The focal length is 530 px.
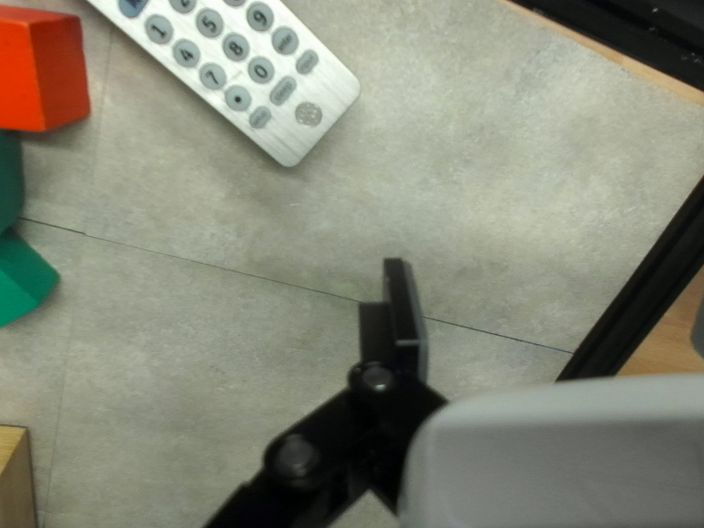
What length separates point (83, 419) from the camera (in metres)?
0.323

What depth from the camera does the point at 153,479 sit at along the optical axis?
0.357m

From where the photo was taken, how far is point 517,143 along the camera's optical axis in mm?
255

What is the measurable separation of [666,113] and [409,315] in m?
0.208

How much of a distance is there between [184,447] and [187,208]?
0.171 metres

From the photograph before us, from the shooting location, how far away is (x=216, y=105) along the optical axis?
0.211 m

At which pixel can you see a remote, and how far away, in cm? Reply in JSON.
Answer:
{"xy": [234, 58], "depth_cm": 20.5}

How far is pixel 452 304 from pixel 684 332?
16.1 cm

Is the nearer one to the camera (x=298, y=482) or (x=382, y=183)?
(x=298, y=482)

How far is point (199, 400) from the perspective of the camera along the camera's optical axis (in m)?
0.324

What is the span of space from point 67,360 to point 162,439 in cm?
8.0

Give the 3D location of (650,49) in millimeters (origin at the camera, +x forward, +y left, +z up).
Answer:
(234, -135, 97)

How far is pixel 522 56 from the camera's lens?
233 mm

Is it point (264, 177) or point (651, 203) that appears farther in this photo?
point (651, 203)

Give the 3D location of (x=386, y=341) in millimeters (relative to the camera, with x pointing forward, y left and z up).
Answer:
(119, -8, -17)

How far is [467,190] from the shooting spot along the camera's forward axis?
0.266m

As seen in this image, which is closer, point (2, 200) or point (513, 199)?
point (2, 200)

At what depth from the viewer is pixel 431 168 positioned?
0.847 feet
